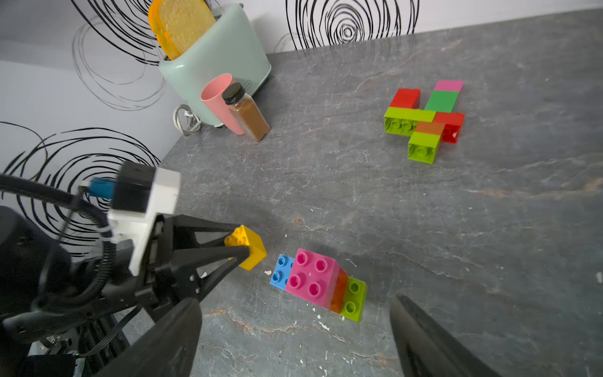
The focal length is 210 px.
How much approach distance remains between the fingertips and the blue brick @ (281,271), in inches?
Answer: 4.1 inches
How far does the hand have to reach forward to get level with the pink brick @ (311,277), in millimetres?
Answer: 48 millimetres
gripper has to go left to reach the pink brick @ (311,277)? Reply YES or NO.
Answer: NO
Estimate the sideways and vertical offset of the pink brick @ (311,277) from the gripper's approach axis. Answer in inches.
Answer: right by 0.4 inches, down by 1.4 inches
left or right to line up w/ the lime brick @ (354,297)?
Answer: right
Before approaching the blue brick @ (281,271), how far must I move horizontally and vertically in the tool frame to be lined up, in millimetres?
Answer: left by 16 millimetres, down by 90 millimetres
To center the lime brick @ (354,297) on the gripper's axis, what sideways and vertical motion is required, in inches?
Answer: right by 2.0 inches, down by 3.1 inches
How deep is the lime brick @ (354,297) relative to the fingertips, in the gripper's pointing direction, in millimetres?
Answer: 67 millimetres
